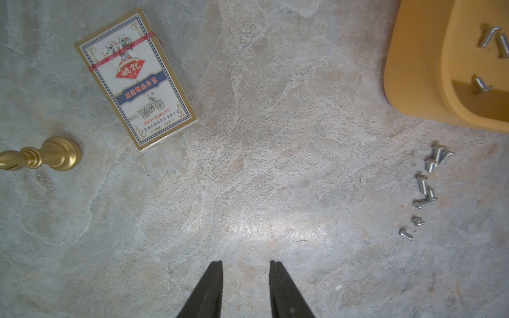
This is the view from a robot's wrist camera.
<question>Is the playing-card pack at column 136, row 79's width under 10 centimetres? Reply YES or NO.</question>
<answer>YES</answer>
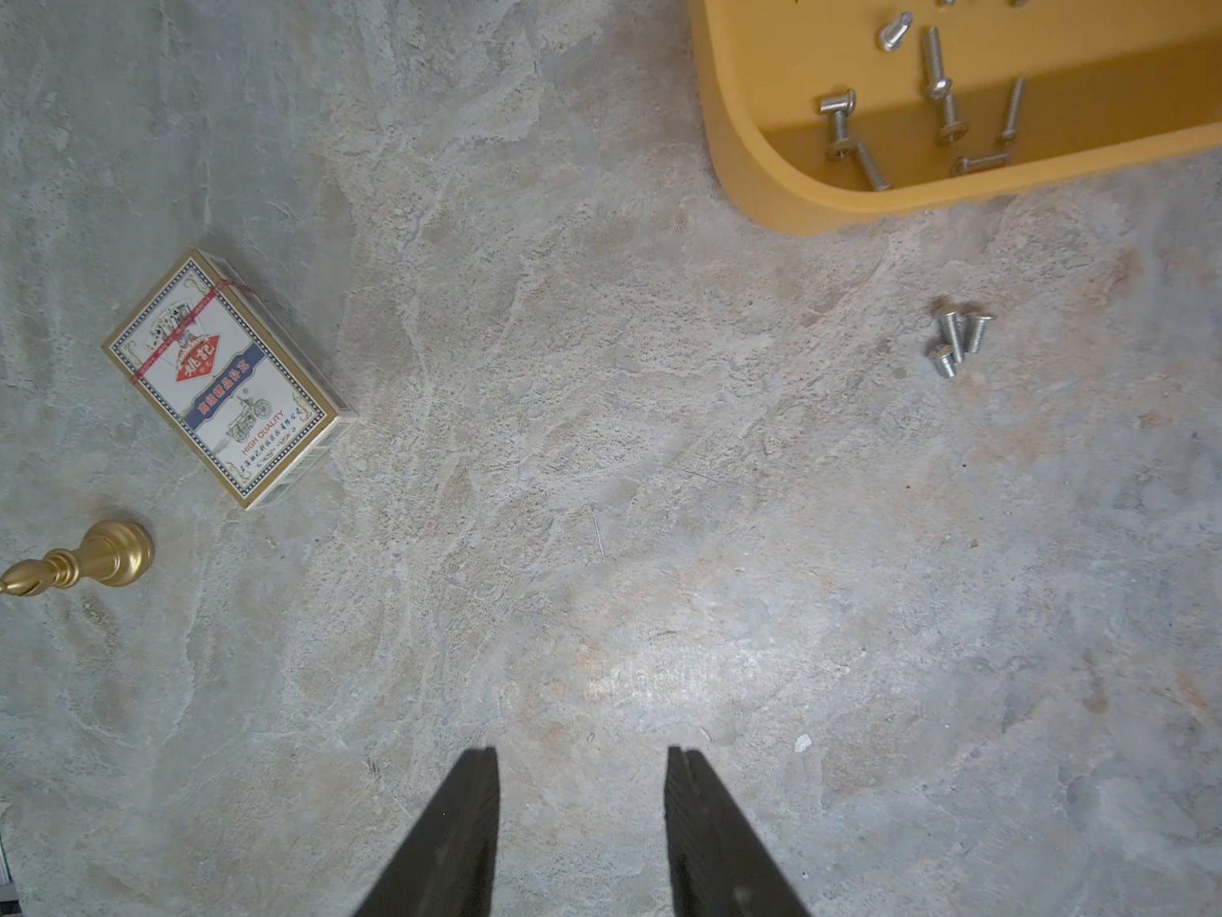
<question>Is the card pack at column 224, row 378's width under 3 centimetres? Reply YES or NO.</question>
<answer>NO</answer>
